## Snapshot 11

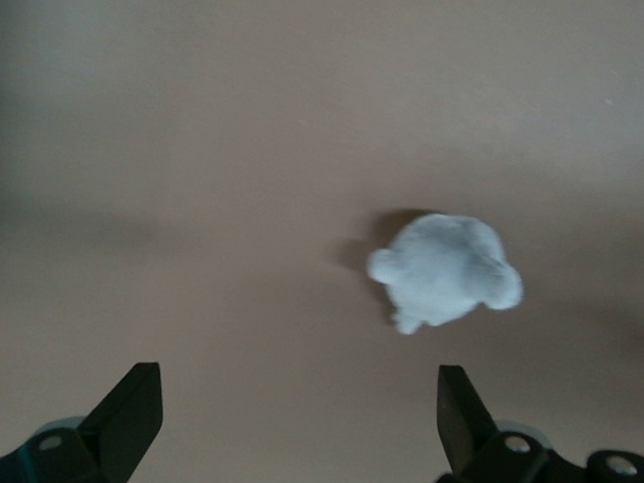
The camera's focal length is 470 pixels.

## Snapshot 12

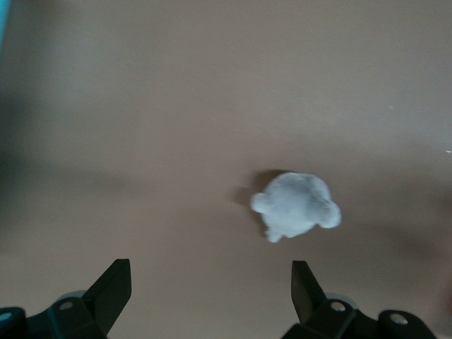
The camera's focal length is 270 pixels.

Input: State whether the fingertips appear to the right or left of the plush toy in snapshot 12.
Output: left
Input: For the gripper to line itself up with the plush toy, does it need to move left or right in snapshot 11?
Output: right
